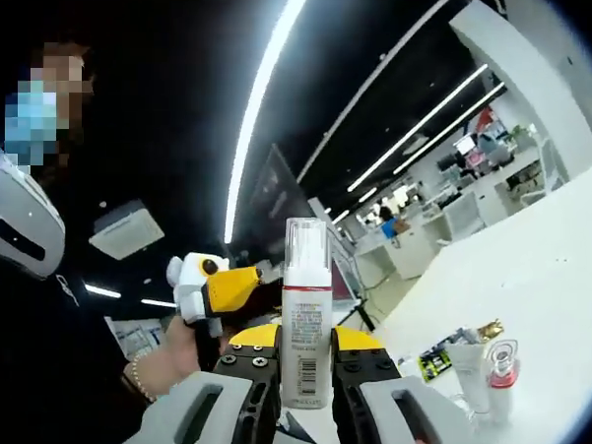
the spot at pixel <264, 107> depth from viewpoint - 2.3m
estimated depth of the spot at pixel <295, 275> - 0.1m
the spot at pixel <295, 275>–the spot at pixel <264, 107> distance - 2.7m
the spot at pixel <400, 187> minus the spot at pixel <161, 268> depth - 1.2m
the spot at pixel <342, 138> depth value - 3.6m
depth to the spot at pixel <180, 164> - 2.3m
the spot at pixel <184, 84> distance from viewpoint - 1.4m
